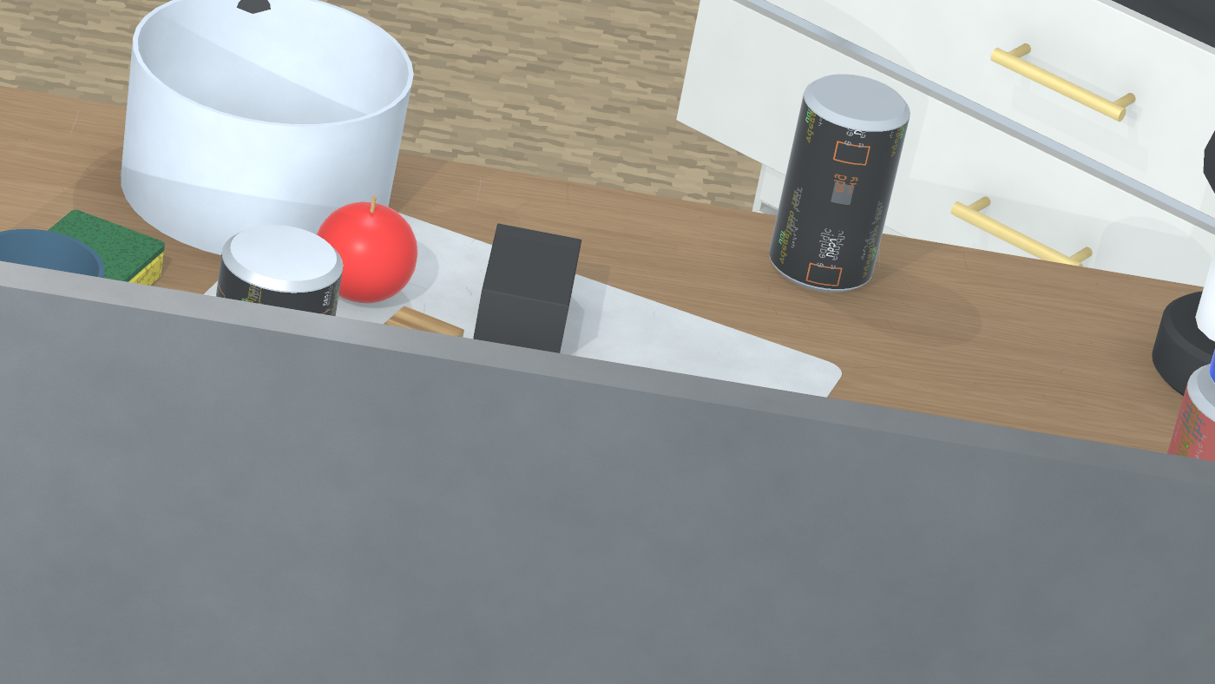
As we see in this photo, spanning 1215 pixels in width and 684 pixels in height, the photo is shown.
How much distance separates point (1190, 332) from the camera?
2449mm

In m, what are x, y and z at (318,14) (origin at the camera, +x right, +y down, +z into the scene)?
(-0.179, -0.203, 2.496)

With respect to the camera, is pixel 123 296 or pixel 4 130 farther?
pixel 4 130

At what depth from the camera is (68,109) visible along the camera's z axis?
252.1 centimetres

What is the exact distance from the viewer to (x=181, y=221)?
2400mm

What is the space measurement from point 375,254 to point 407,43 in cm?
185.0

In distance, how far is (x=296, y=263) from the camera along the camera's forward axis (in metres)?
2.17

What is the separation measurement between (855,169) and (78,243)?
51.1 cm

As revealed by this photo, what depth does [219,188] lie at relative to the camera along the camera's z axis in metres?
2.38

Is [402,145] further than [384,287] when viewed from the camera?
Yes

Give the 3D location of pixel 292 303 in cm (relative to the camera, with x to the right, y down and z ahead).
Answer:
(-16.9, -2.1, 215.8)

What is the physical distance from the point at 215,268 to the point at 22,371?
645 millimetres

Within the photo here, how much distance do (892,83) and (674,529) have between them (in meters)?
1.39

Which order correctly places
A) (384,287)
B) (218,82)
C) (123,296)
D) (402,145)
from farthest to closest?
(402,145)
(218,82)
(384,287)
(123,296)

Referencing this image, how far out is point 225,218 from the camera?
7.835ft

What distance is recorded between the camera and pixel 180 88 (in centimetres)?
250.1

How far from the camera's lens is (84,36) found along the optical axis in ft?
13.37

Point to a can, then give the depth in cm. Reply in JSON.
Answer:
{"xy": [838, 182], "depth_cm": 244.1}
